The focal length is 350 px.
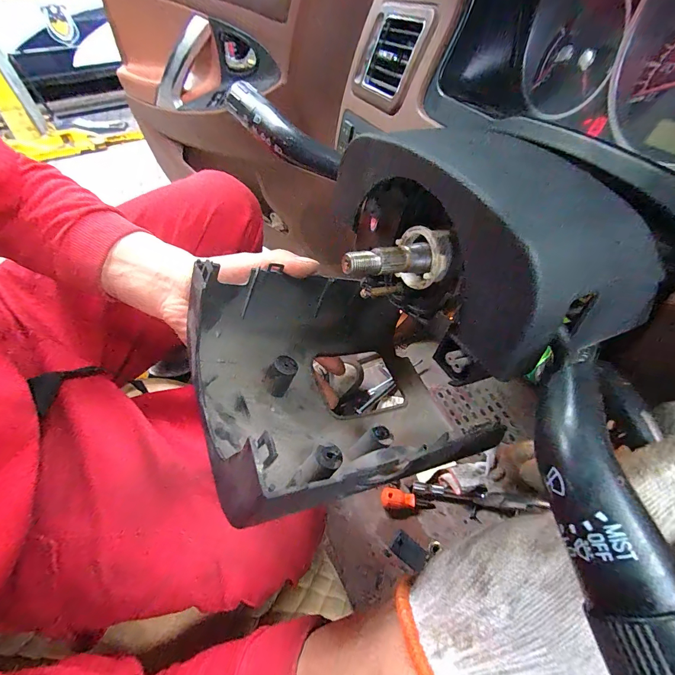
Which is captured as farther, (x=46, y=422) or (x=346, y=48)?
(x=346, y=48)

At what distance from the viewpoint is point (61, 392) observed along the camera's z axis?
1.161 feet

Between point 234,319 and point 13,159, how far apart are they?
0.269m

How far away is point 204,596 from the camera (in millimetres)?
255

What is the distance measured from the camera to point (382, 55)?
35.1cm

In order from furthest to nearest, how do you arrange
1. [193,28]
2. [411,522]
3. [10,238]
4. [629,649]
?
[193,28], [411,522], [10,238], [629,649]

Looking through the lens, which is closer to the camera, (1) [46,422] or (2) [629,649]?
(2) [629,649]

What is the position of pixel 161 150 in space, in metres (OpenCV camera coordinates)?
(-0.591, -0.629, 1.178)

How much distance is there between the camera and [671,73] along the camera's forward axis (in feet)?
0.763

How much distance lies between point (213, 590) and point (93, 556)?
10.0 cm

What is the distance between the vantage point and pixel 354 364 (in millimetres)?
759

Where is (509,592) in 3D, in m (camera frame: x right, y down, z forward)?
(0.069, 0.102, 0.139)

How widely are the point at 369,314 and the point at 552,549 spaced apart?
24.2cm

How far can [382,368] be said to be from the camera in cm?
82.9

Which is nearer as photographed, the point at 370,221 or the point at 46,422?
the point at 370,221

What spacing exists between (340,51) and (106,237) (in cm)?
60.6

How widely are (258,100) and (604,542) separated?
1.047 feet

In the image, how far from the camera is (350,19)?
59.8 cm

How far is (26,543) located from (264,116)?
1.228 feet

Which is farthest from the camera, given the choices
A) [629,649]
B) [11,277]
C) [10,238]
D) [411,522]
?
[411,522]

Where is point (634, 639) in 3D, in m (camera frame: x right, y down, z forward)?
(0.074, 0.075, 0.087)

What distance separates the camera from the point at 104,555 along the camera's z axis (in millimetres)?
266

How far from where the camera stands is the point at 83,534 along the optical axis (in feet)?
0.905
